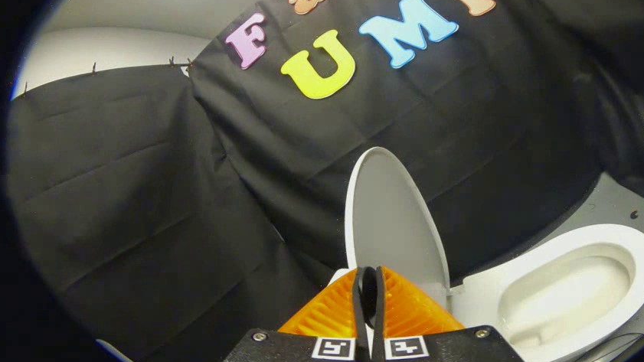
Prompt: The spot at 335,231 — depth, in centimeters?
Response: about 108.6 centimeters

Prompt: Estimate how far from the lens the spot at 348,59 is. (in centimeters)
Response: about 88.5 centimeters

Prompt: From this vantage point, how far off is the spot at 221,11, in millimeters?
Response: about 1520 millimeters

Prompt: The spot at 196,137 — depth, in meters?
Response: about 1.094 meters

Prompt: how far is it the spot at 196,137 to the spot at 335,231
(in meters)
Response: about 0.823 meters

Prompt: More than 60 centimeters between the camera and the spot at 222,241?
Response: yep

